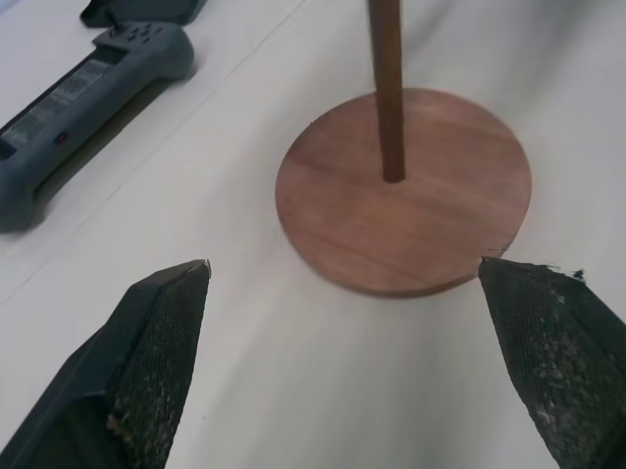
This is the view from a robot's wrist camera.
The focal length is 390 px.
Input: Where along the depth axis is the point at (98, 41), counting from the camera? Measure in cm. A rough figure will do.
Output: That's 33 cm.
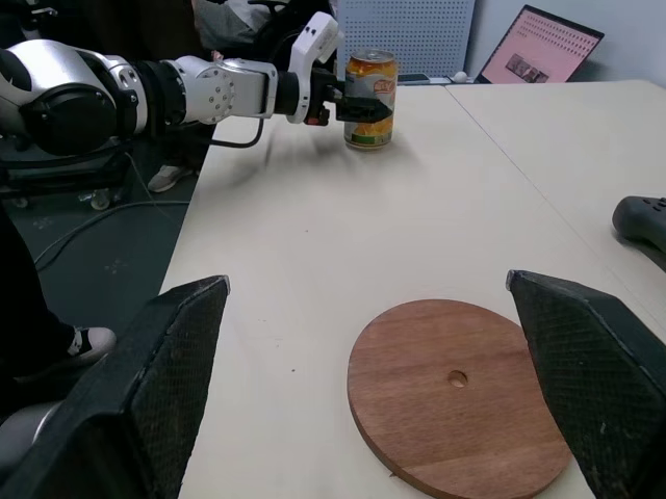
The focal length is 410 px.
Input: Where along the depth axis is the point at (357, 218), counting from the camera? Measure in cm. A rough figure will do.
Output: That's 42 cm.
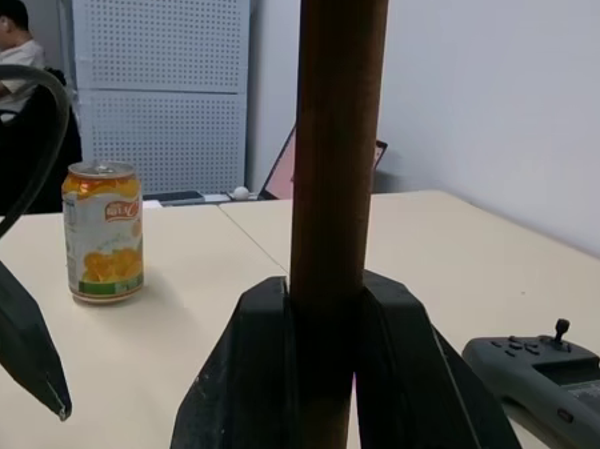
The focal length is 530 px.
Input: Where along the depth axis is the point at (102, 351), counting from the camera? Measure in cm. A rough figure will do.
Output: That's 37 cm.
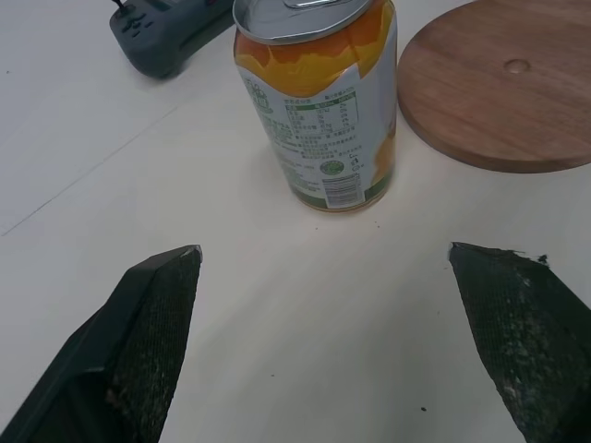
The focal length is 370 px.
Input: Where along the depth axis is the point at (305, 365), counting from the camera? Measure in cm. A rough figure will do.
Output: That's 18 cm.
